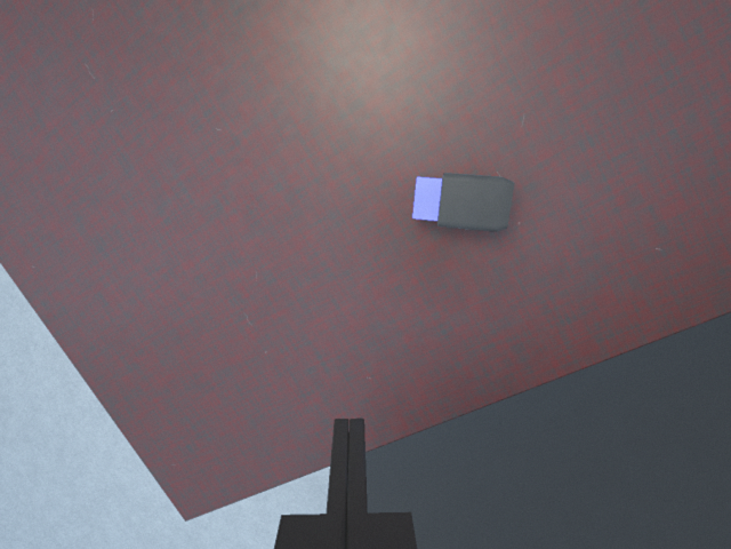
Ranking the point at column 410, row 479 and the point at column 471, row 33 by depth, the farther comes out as the point at column 410, row 479.
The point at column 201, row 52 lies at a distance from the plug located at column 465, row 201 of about 184 mm.
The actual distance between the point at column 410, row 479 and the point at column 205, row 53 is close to 564 mm.
